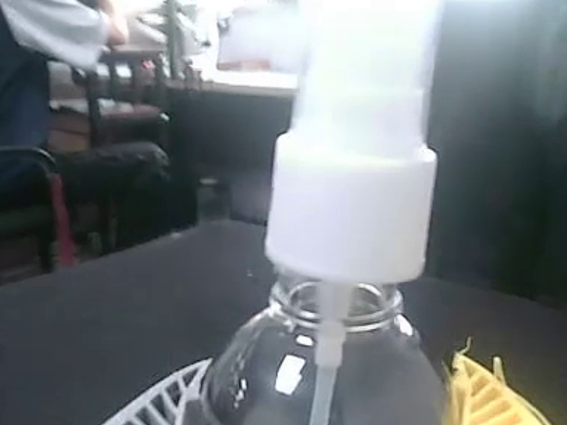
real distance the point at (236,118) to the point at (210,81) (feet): 0.5
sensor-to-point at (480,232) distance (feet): 1.7
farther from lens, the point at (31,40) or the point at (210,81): point at (210,81)
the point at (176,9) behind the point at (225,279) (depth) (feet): 5.3
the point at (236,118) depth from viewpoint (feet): 6.3
